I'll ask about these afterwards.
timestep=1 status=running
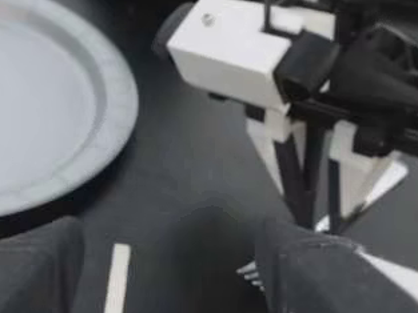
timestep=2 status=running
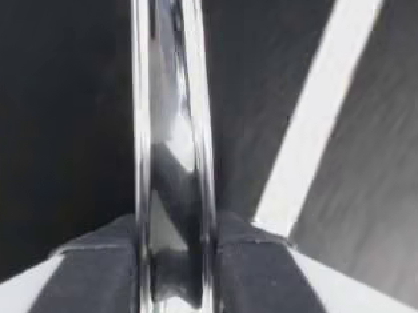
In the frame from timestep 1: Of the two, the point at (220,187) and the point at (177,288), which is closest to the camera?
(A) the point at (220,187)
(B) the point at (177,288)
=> B
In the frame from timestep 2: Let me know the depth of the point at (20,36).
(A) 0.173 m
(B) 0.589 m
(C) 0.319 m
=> A
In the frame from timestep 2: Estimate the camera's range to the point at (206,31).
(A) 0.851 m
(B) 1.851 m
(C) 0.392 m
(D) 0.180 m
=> D
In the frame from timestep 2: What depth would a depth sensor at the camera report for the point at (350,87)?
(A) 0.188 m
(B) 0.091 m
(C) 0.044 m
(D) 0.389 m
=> A
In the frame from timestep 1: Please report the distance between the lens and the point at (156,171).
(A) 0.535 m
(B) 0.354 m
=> A
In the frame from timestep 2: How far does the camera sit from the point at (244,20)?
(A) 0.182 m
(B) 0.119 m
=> A
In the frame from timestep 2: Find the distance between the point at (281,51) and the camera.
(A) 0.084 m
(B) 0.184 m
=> B
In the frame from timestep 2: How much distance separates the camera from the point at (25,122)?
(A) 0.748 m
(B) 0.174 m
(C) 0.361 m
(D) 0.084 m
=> B
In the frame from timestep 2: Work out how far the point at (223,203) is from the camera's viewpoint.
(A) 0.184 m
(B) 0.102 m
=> A
